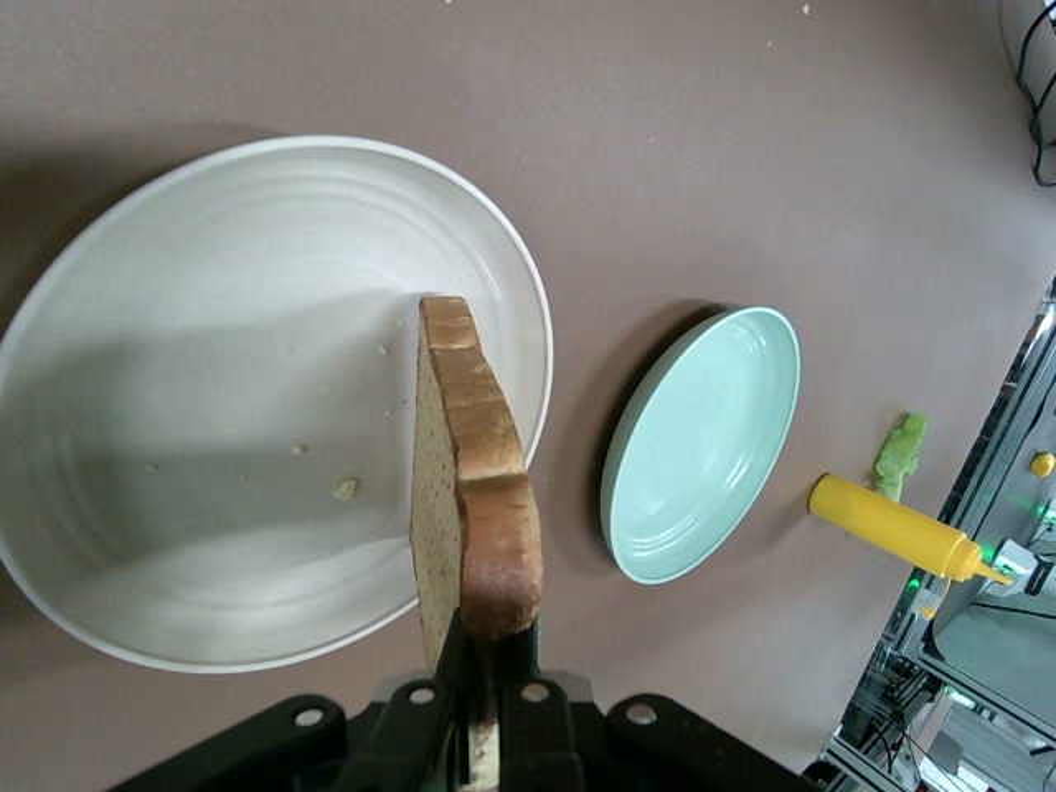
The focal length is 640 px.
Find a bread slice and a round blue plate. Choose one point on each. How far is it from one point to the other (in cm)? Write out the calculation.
Bread slice: pixel (474, 518), depth ≈ 13.6 cm
Round blue plate: pixel (702, 429), depth ≈ 44.9 cm
Gap across the image ≈ 13.1 cm
Depth gap = 44.9 − 13.6 = 31.3 cm
Total distance = √(gap across the image² + depth gap²) = √(13.1² + 31.3²) = 33.9 cm
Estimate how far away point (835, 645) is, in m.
1.034
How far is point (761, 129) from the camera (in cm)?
37.3
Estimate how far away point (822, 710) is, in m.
1.162
